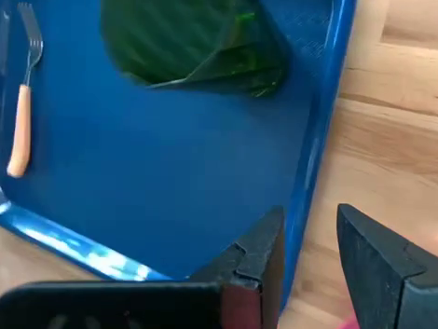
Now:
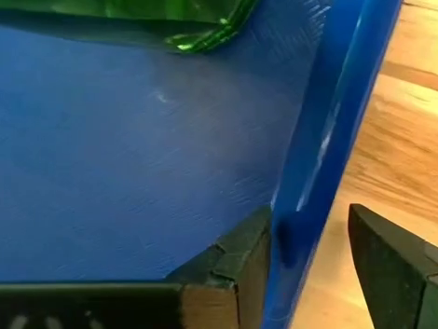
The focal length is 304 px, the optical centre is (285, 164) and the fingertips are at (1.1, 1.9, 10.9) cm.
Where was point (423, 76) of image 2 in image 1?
[359, 97]
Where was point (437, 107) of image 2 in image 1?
[368, 110]
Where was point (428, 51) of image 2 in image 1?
[359, 86]
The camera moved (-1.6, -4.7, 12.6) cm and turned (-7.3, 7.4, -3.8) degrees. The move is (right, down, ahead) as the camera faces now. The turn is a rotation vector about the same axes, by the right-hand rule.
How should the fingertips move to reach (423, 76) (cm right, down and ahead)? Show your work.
Same point in image 1: (359, 97)
Lens distortion: small
With the camera's turn undone = (359, 97) rotated by (7.3, -7.4, 3.8) degrees = (326, 61)
Disparity in x = 326 - 423 = -97 px
Pixels from centre = 326 - 285 = 41 px
Depth = (focal length × move right - pixels from centre × move ahead) / disparity = (304 × (-1.6) - 41 × 12.6) / (-97) = (-486.4 - 516.6) / (-97) = -1003 / (-97) = 10.3 cm
Right of the camera = (x - centre x) × depth / focal length = (423 - 285) × 10.3 / 304 = 4.7 cm
Down from the camera = (y - centre y) × depth / focal length = (76 - 164) × 10.3 / 304 = -3.0 cm
Offset = (right, down, depth) - fingertips = (4.7, -3.0, 10.3) - (1.1, 1.9, 10.9) = (3.6, -4.9, -0.6) cm
If I closed now, would that point be between the fingertips? no
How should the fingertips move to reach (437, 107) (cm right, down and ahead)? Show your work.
Same point in image 1: (368, 110)
Lens distortion: small
With the camera's turn undone = (368, 110) rotated by (7.3, -7.4, 3.8) degrees = (333, 75)
Disparity in x = 333 - 437 = -104 px
Pixels from centre = 333 - 285 = 48 px
Depth = (focal length × move right - pixels from centre × move ahead) / disparity = (304 × (-1.6) - 48 × 12.6) / (-104) = (-486.4 - 604.8) / (-104) = -1091.2 / (-104) = 10.5 cm
Right of the camera = (x - centre x) × depth / focal length = (437 - 285) × 10.5 / 304 = 5.2 cm
Down from the camera = (y - centre y) × depth / focal length = (107 - 164) × 10.5 / 304 = -2.0 cm
Offset = (right, down, depth) - fingertips = (5.2, -2.0, 10.5) - (1.1, 1.9, 10.9) = (4.1, -3.9, -0.4) cm
If I closed now, would that point be between the fingertips? no
